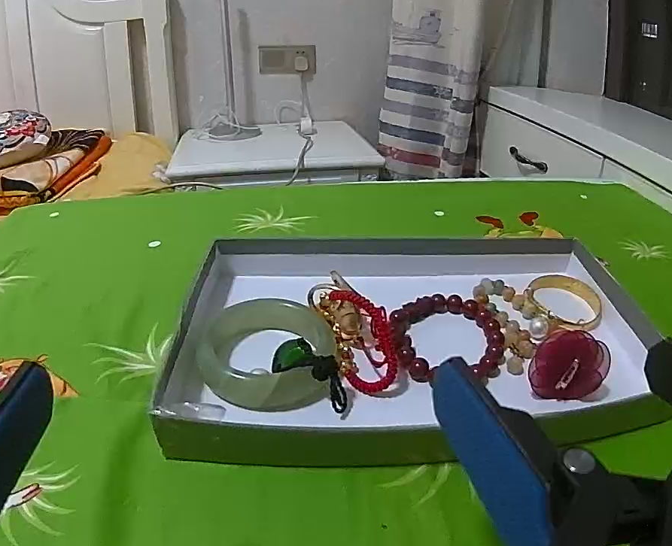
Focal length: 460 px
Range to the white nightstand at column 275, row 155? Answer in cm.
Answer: Roughly 110.5 cm from the viewpoint.
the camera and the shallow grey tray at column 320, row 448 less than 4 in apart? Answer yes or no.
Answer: no
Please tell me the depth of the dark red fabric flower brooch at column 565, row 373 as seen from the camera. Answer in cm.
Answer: It's 22.9 cm away.
